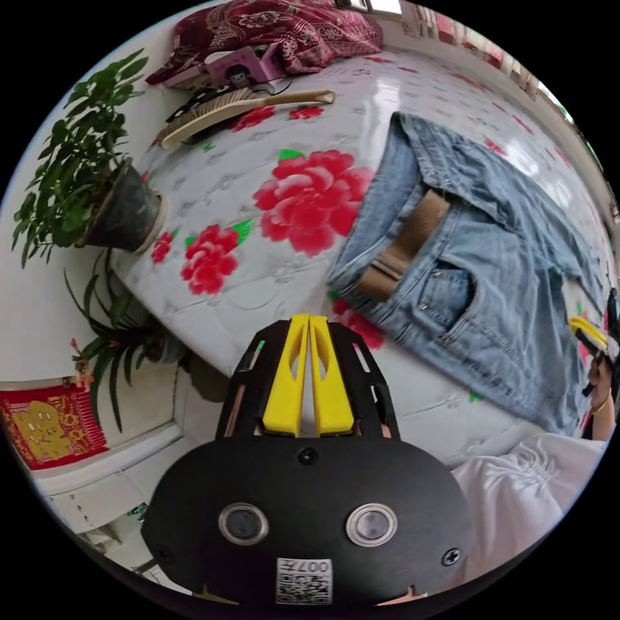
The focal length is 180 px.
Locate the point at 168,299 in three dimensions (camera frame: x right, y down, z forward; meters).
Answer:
(-0.247, -0.027, 0.253)

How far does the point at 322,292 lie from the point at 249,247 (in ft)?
0.388

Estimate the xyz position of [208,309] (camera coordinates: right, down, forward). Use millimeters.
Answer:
(-147, -8, 232)

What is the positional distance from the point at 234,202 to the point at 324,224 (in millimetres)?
154

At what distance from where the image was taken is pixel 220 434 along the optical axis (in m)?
0.055

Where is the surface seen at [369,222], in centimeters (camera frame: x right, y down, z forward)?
(6.9, -11.1, 19.6)

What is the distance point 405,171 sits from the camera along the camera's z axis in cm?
18.5

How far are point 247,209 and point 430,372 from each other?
1.057 ft

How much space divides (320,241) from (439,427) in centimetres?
27.6

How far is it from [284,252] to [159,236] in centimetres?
30.0

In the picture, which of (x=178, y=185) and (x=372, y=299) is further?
(x=178, y=185)

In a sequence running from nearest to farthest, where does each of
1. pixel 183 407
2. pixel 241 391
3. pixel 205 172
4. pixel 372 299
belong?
pixel 241 391 < pixel 372 299 < pixel 205 172 < pixel 183 407

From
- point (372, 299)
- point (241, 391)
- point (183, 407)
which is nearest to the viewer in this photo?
point (241, 391)

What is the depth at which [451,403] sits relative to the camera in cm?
16.5

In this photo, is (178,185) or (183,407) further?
(183,407)

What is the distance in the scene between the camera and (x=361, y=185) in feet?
0.657

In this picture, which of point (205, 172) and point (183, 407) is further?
point (183, 407)

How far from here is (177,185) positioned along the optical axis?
27.9 cm

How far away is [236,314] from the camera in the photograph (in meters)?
0.222

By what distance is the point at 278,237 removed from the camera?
0.219m

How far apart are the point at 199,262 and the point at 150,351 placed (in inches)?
22.22

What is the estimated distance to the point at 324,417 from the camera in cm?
6.3

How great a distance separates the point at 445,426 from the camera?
0.164 meters
